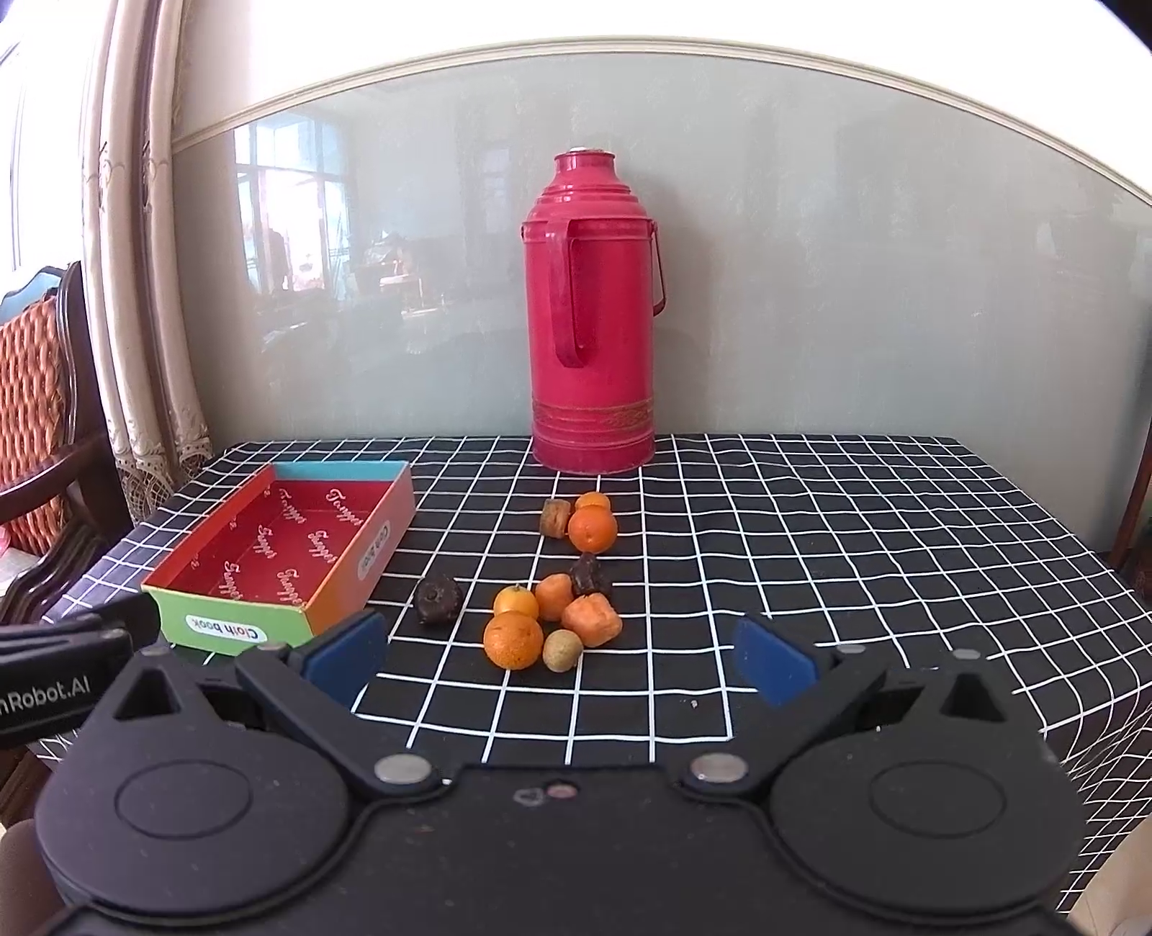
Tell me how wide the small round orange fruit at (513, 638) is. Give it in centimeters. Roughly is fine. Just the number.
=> 4
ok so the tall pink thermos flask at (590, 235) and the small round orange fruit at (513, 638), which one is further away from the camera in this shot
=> tall pink thermos flask
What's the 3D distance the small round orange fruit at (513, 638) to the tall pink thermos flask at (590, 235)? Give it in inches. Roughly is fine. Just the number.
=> 15
